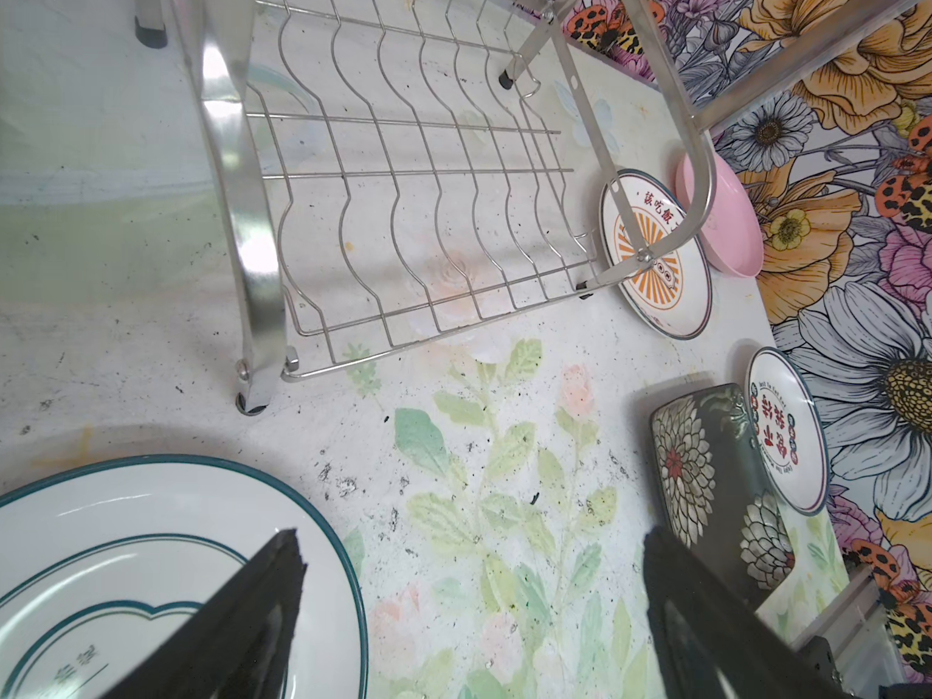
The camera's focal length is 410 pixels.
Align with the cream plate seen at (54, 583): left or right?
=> left
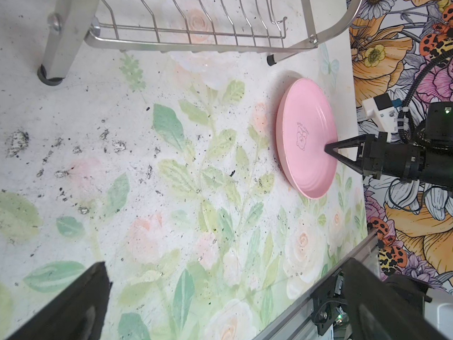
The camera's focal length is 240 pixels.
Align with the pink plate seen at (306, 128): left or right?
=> right
